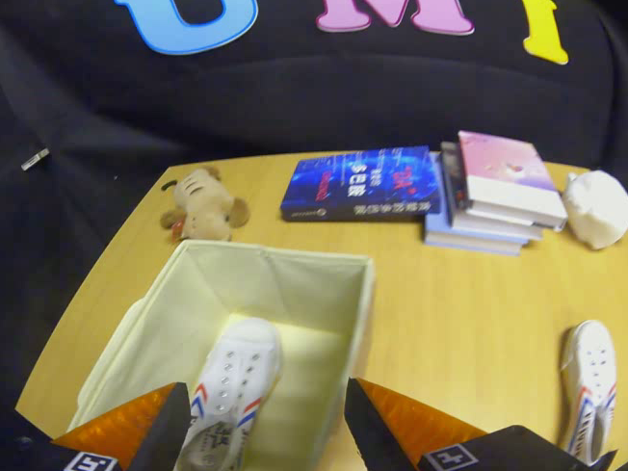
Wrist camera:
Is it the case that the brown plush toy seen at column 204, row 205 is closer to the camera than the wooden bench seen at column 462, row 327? no
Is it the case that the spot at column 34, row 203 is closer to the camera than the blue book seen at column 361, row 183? no
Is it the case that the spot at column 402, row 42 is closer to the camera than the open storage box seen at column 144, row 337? no
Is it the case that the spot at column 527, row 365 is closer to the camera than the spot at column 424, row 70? yes
